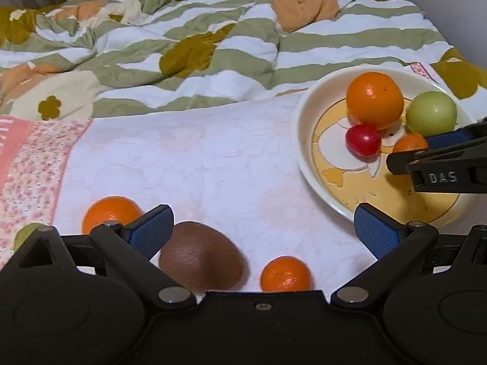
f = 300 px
<question>Would a gripper starting at the right edge of the image have less or more risk of hitting the green fruit at (430, 113) than one at the left edge?
A: less
B: more</question>
<answer>B</answer>
<question>To blur out the green fruit at (430, 113) for privacy, which half of the image should I blur, right or left?
A: left
B: right</question>
<answer>B</answer>
